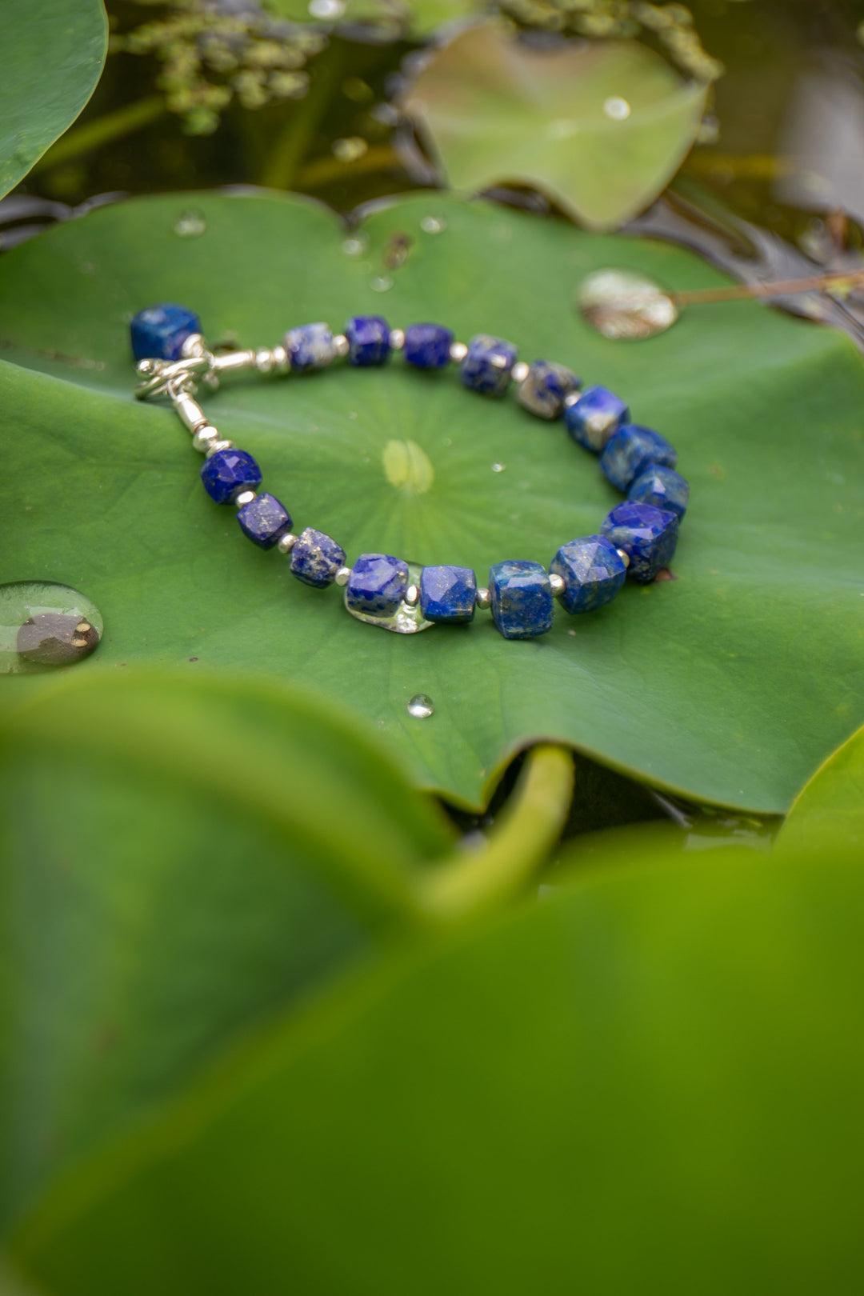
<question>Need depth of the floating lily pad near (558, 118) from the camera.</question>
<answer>228 millimeters.</answer>
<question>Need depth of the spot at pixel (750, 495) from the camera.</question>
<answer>183 millimeters.</answer>
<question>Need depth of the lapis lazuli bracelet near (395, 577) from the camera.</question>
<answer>160 millimeters.</answer>
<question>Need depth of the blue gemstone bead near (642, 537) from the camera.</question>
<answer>167 millimeters.</answer>
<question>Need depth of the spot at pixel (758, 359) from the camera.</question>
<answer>194 millimeters.</answer>
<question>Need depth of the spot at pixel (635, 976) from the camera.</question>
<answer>98 millimeters.</answer>
